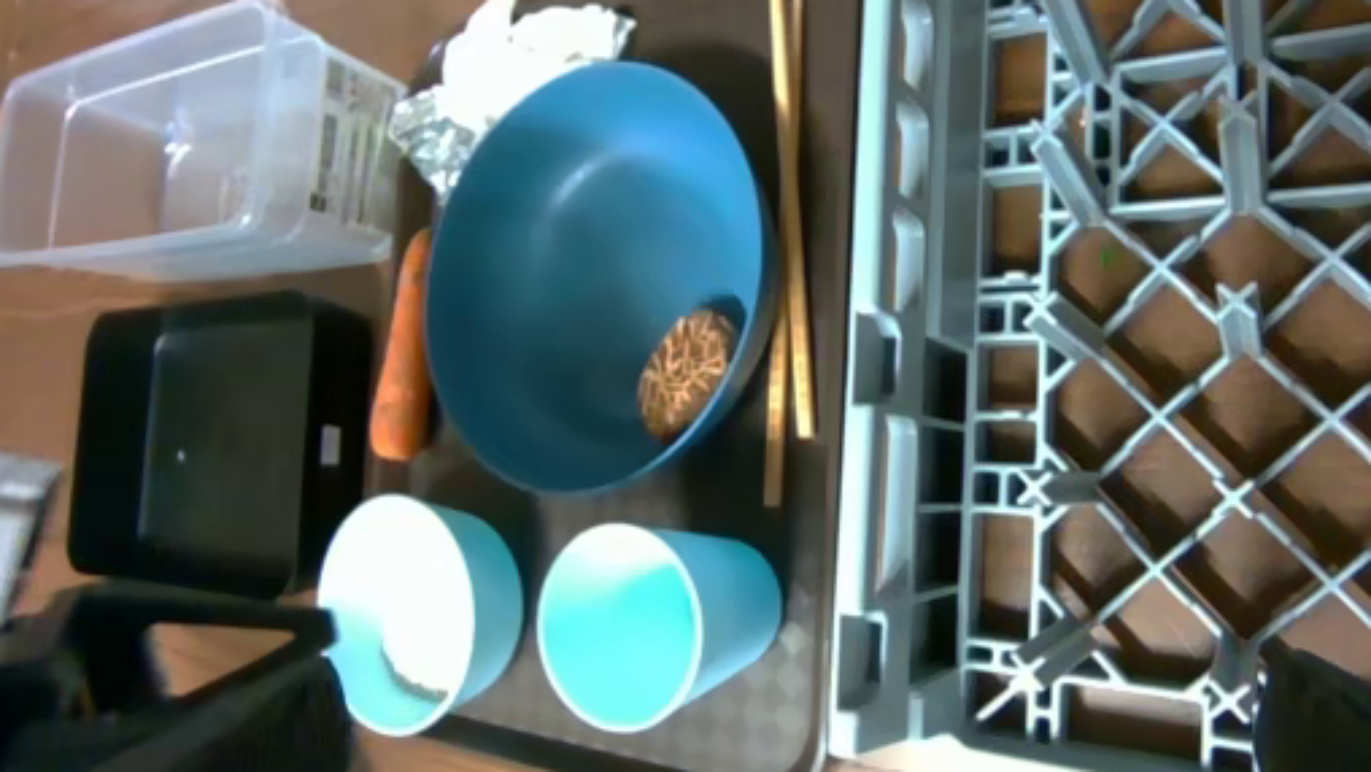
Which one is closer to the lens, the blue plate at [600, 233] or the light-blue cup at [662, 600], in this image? The light-blue cup.
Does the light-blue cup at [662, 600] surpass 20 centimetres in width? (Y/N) N.
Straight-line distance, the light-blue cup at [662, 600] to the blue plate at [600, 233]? 19.3 centimetres.
